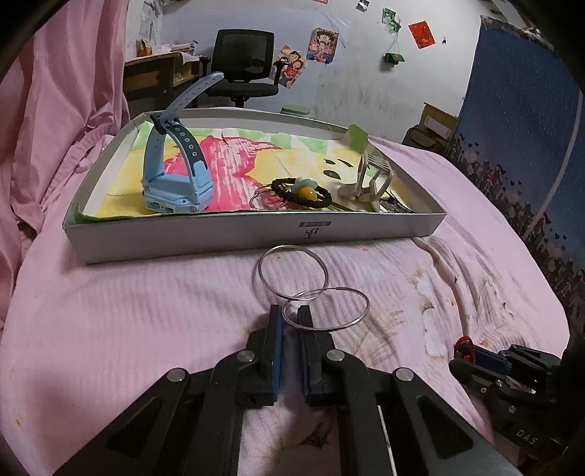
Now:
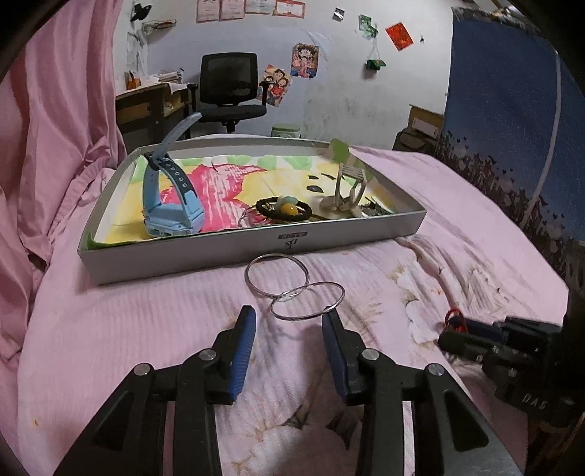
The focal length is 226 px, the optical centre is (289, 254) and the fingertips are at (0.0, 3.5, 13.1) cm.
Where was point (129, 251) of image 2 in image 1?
[123, 228]
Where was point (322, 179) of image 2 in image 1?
[339, 165]
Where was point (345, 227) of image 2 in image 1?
[367, 220]
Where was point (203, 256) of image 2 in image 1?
[210, 239]
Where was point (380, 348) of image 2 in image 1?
[399, 360]
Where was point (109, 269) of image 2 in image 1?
[99, 248]
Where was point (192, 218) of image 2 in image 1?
[200, 192]
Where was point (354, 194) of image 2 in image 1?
[375, 186]
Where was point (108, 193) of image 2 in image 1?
[104, 159]
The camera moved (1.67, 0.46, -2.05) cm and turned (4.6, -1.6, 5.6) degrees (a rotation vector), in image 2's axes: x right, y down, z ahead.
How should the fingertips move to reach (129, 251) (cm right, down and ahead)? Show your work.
Same point in image 1: (123, 228)
Lens distortion: too large to triangulate
Depth by eye ~ 12.1 cm
Right of the camera ~ -10.4 cm
Down from the camera ~ -0.2 cm
Offset = (right, down, depth) - fingertips = (-10.4, -0.2, 12.1) - (0.0, 3.5, 13.1) = (-10.4, -3.7, -1.0) cm
Between the fingers? no
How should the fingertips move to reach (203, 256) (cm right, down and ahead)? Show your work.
Same point in image 1: (210, 239)
Lens distortion: too large to triangulate
Depth by eye ~ 14.9 cm
Right of the camera ~ -6.0 cm
Down from the camera ~ 0.1 cm
Offset = (right, down, depth) - fingertips = (-6.0, 0.1, 14.9) - (0.0, 3.5, 13.1) = (-6.0, -3.4, 1.8) cm
Between the fingers? no
